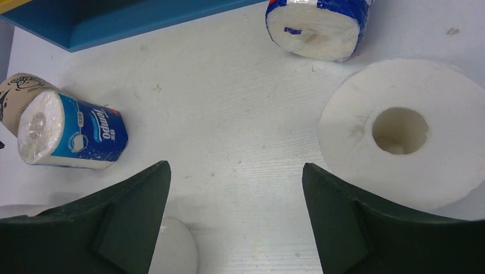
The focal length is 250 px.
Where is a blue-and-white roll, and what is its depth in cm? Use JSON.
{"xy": [315, 27], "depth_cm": 24.7}
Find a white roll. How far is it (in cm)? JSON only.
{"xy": [73, 135], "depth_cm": 34.2}
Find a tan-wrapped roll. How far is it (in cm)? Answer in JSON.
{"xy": [22, 87], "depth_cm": 43.0}
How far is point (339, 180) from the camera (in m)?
0.11
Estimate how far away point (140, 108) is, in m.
0.43
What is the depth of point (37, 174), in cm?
51.3
